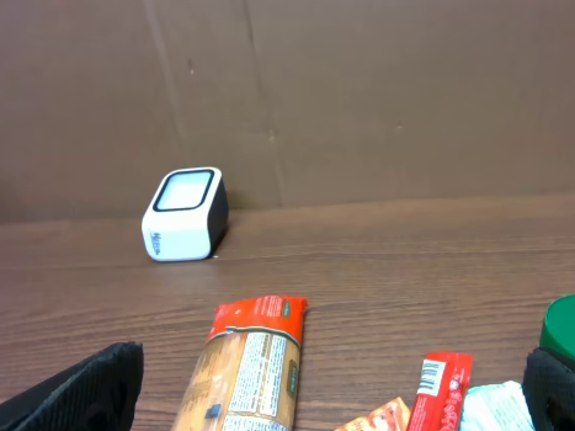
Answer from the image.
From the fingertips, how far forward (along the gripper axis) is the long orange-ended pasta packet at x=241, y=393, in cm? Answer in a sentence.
Depth-wise, along the approach, the long orange-ended pasta packet at x=241, y=393 lies in front of the fingers by 12.8 cm.
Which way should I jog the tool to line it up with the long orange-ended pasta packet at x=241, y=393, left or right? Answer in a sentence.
With the gripper as reference, the long orange-ended pasta packet at x=241, y=393 sits to the left.
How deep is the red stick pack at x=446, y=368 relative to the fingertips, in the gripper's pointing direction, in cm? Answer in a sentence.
The forward offset of the red stick pack at x=446, y=368 from the gripper's fingertips along the approach axis is 13.5 cm.
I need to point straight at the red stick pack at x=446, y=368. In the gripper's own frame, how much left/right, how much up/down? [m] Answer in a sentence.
Aligning the claw with the red stick pack at x=446, y=368 in the gripper's own frame takes 0.076 m to the right and 0.136 m down.
